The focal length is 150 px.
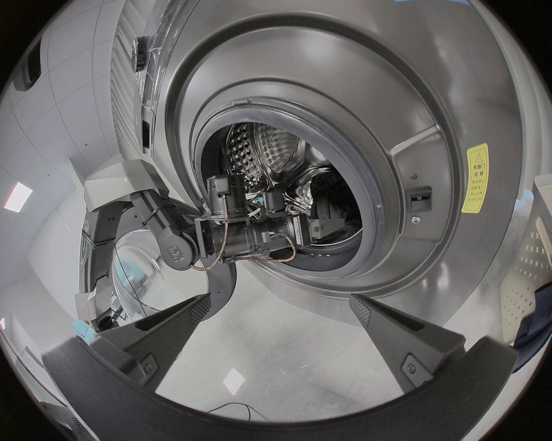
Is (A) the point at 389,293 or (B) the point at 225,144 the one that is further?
(B) the point at 225,144

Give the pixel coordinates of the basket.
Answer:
[526,270]

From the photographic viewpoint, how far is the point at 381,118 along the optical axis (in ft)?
0.247

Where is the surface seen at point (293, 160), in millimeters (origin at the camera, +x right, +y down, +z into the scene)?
(57, -195, 462)

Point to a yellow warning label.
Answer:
[475, 178]

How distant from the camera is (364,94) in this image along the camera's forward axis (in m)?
0.070

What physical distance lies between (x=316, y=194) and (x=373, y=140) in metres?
0.332

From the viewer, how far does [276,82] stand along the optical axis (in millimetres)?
94

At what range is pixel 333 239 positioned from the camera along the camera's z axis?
0.312 meters

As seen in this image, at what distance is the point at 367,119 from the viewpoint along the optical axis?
81 millimetres

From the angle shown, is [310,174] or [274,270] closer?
[274,270]

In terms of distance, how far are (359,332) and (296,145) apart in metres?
0.615

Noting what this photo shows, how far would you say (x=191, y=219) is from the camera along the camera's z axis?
324 mm

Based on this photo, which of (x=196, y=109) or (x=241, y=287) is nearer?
(x=196, y=109)

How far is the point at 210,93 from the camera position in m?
0.125

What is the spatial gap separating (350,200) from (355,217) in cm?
4.8

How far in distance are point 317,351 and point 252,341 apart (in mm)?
287

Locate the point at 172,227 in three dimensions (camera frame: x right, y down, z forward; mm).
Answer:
(-149, 11, 189)

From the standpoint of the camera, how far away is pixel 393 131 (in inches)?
3.00
